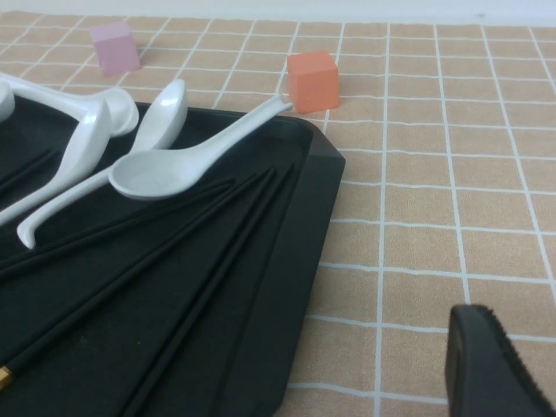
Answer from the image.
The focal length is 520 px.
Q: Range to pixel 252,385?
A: 8.9 inches
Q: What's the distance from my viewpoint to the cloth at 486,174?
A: 14.5 inches
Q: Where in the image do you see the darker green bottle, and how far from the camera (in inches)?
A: No darker green bottle in this image
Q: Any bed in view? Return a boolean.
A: False
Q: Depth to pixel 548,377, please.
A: 9.6 inches
